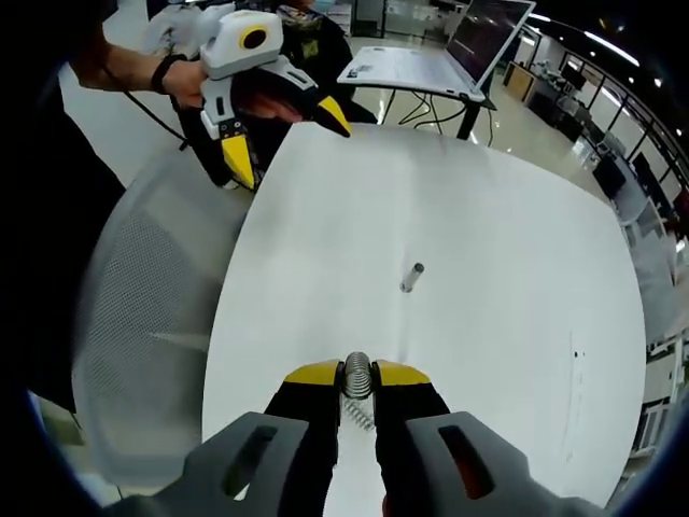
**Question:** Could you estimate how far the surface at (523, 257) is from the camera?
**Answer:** Roughly 30.8 cm.

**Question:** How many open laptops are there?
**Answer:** One

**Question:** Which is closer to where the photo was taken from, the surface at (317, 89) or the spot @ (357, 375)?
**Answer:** The spot @ (357, 375).

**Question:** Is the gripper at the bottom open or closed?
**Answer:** The gripper is closed on a coiled metal object.

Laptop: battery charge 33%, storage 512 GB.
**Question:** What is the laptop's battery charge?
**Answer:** 33%

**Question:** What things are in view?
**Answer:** White table, laptop, metal spring, small cylinder, two grippers, mesh chair

